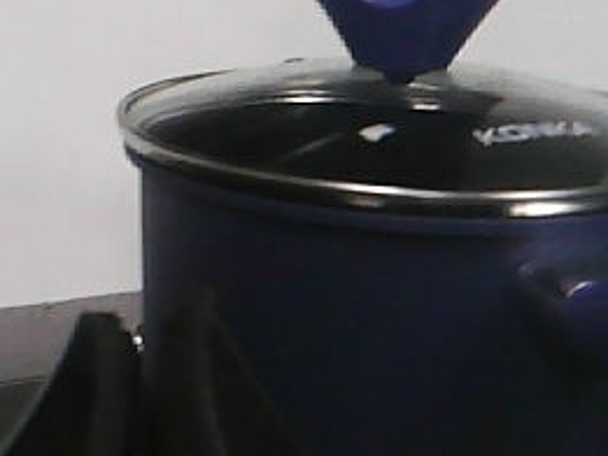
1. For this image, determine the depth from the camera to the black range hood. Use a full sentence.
No black range hood in view, so I can't say.
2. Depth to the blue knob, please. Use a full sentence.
The blue knob lies at roughly 31.6 cm from the camera.
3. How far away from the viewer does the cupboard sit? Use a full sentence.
I'd need a view that shows the cupboard, and this one doesn't.
